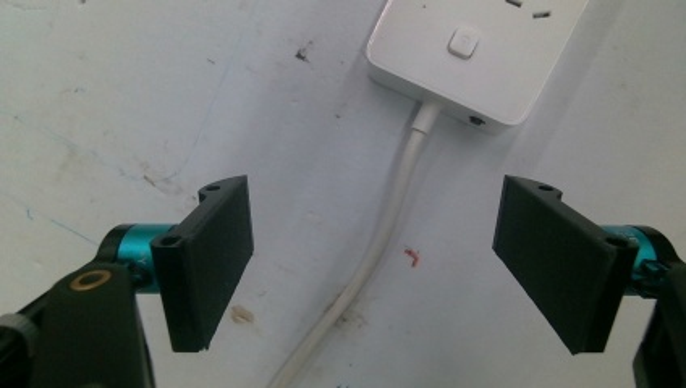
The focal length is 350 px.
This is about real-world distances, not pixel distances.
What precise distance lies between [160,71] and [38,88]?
9.2cm

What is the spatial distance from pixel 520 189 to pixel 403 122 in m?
0.114

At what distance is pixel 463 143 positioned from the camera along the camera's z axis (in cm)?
19.9

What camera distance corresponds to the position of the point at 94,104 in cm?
23.1

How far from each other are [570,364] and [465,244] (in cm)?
8.9

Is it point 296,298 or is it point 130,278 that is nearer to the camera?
point 130,278

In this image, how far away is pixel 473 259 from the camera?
0.201m

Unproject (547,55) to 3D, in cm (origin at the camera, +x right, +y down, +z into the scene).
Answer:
(9.7, -6.5, 16.5)

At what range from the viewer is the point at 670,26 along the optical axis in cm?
18.2

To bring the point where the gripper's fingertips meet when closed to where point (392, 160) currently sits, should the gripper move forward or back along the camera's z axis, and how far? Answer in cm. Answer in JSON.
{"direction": "forward", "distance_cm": 9.1}

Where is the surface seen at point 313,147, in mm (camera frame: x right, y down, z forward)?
(-18, -28, 211)

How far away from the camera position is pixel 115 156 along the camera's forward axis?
0.754 feet

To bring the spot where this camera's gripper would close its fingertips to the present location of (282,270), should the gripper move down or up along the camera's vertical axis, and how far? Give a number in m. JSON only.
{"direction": "down", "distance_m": 0.040}

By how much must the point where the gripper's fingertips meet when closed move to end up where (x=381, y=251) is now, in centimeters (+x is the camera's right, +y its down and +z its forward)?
(1.3, 2.6, 9.2)

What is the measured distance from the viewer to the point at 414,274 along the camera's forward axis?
0.206 m

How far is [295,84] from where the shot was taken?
211 millimetres

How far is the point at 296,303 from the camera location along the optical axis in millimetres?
217

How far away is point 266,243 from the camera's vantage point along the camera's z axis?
21.8 cm

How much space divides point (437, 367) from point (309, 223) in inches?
4.48

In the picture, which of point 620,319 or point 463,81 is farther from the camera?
point 620,319

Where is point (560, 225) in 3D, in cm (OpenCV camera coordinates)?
(5.0, 0.7, 8.1)

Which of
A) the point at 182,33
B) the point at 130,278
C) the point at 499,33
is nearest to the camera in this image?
the point at 130,278

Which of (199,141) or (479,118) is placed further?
(199,141)

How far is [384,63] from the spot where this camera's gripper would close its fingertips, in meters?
0.095

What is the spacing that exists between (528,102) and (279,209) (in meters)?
0.147

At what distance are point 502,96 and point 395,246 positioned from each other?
0.322ft

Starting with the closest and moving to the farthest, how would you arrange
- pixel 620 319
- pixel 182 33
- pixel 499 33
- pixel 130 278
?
pixel 130 278
pixel 499 33
pixel 620 319
pixel 182 33
